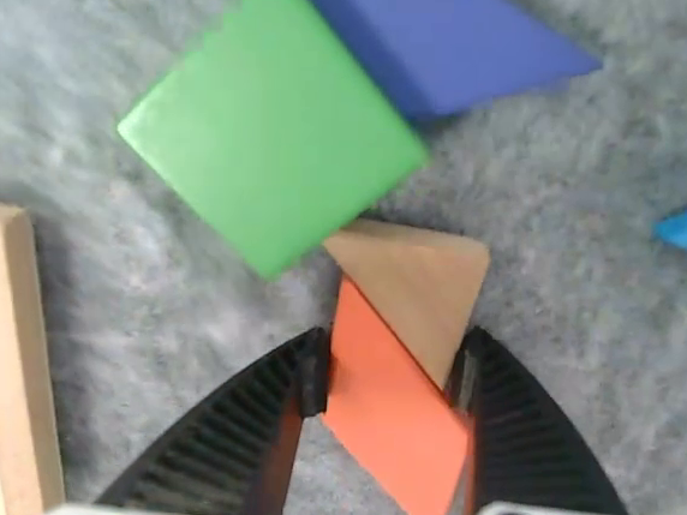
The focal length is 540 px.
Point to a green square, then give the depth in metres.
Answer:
(274, 124), 0.081 metres

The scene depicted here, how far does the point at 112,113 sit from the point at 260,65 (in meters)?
0.035

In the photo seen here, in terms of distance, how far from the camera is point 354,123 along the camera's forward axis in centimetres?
8.0

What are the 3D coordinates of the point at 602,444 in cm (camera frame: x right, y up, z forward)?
(5.9, -4.3, 12.4)

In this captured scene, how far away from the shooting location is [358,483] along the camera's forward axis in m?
0.135

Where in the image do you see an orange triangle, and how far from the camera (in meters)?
(395,418), 0.113 meters

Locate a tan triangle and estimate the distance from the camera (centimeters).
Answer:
(413, 280), 10.1 centimeters

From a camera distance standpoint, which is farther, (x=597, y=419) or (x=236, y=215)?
(x=597, y=419)

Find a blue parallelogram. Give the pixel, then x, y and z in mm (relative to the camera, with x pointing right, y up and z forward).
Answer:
[443,36], at (15, 33, 82)

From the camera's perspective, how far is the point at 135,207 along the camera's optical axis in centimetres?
10.5

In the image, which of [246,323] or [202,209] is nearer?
[202,209]

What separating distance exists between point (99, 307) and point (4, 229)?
0.024 meters

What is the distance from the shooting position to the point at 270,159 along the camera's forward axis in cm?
8.3

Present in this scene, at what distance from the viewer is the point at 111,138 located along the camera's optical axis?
10.0 cm

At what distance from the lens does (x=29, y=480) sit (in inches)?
4.93

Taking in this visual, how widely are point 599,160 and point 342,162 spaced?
0.049 meters

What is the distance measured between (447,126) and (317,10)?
0.032 metres

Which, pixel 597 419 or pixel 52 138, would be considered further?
pixel 597 419

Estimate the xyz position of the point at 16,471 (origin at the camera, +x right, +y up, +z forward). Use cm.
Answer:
(-7.4, -4.8, 12.5)

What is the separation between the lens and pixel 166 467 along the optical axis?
0.280ft

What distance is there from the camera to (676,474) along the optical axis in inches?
4.99
